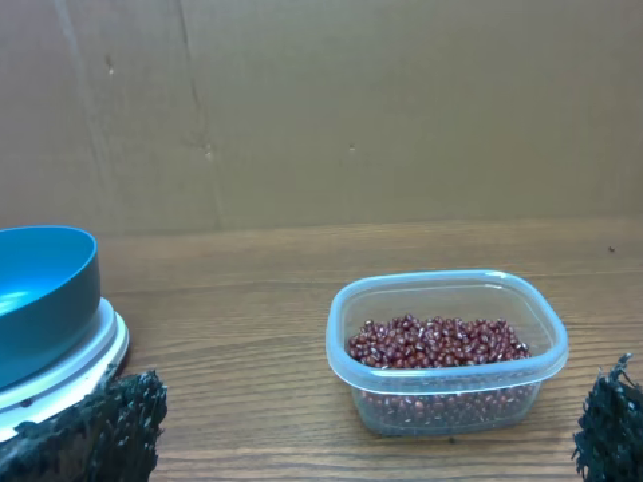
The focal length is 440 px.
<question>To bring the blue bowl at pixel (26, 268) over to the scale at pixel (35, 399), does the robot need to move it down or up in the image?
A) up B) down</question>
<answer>B) down</answer>
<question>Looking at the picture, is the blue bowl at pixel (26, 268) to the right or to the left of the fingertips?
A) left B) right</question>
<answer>A) left</answer>
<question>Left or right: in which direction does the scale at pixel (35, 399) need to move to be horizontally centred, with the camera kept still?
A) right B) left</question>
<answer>A) right</answer>
